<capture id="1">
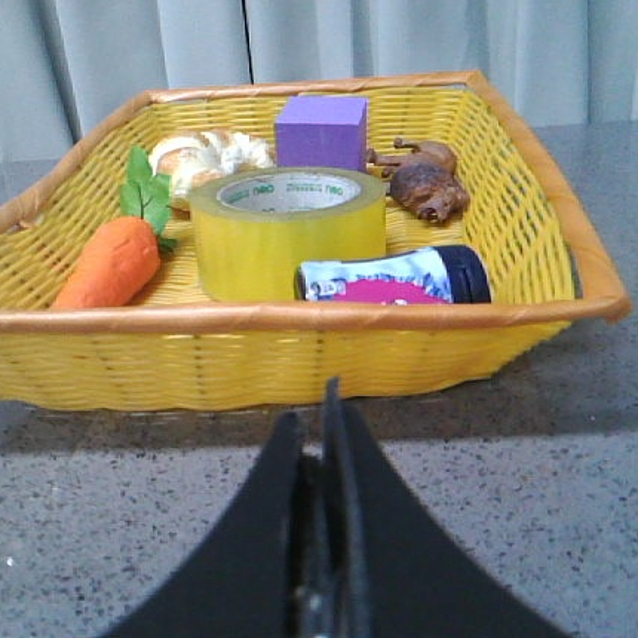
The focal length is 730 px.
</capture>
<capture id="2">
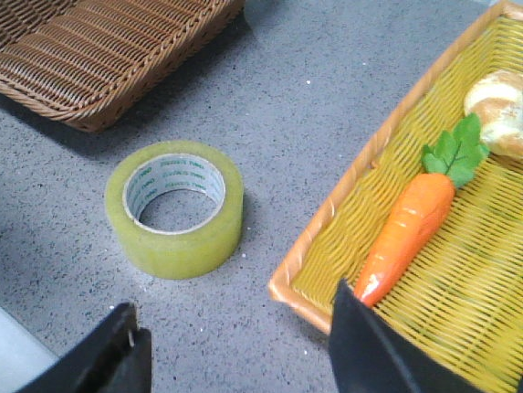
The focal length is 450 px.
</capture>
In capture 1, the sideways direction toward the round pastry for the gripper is left.
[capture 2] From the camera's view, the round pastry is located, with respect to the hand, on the right.
